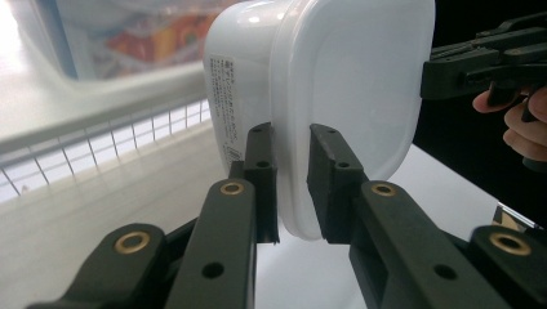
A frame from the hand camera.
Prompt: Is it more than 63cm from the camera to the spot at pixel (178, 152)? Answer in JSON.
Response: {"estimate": false}

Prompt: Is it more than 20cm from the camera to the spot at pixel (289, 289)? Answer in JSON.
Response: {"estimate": true}

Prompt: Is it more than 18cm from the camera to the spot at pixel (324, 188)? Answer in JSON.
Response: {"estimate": false}

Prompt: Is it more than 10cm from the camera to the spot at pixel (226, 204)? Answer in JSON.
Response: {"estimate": false}

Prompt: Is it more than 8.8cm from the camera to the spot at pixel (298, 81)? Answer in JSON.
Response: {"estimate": true}

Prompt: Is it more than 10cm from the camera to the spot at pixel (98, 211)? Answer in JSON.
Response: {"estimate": true}

